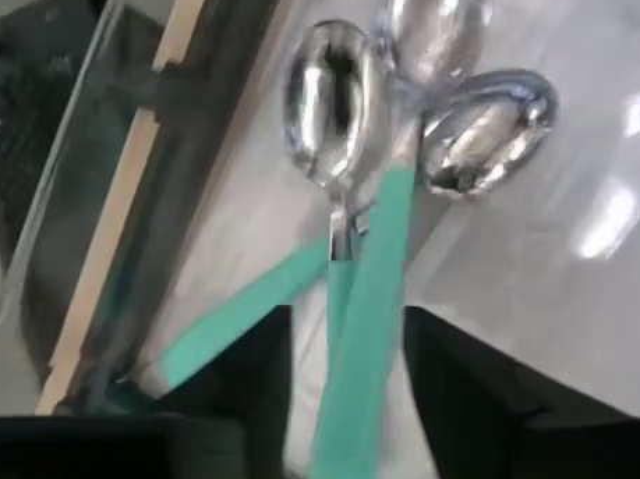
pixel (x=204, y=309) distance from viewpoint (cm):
23
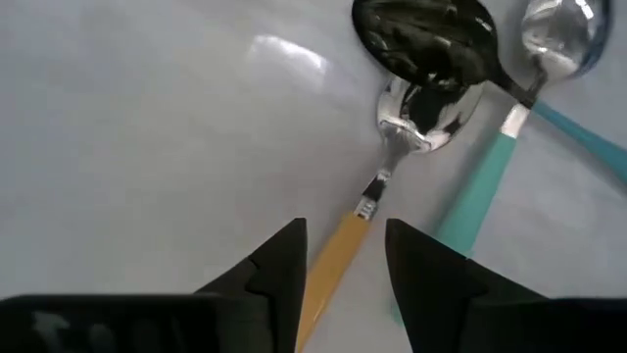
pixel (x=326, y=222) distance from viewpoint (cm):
17
